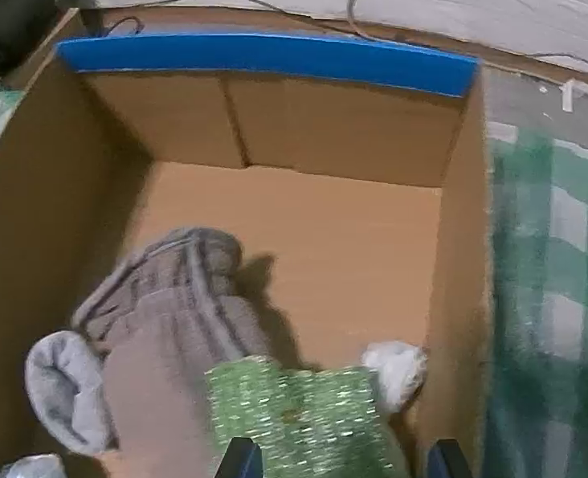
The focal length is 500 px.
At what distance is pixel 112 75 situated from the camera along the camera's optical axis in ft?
0.84

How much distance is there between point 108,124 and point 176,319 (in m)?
0.15

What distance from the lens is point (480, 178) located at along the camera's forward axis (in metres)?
0.18

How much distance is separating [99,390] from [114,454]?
5.3cm

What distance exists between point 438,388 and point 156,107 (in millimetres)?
216

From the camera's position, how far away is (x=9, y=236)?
0.23m

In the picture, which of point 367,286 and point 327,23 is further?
point 327,23

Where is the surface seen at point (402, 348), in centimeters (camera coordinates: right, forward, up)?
(5.2, 22.7, -5.2)

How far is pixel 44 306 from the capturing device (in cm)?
26.0

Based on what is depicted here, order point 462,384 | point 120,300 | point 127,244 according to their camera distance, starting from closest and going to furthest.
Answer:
point 462,384, point 120,300, point 127,244

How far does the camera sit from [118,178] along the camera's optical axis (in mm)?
321

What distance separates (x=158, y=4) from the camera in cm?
93.0

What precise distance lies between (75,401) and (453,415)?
17.6 centimetres

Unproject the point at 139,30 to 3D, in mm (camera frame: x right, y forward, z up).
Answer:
(-327, 942, 447)

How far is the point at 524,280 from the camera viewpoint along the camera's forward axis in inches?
9.82

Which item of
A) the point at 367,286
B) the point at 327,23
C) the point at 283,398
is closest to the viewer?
the point at 283,398

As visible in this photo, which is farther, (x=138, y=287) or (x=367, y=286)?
(x=367, y=286)

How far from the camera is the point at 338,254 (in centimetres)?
28.3

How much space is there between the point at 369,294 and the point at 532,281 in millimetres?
91

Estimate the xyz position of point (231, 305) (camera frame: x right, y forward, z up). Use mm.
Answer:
(-29, 229, -31)

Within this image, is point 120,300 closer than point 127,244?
Yes

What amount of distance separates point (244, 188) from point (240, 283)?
6.4 centimetres

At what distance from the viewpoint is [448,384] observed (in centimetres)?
17.9
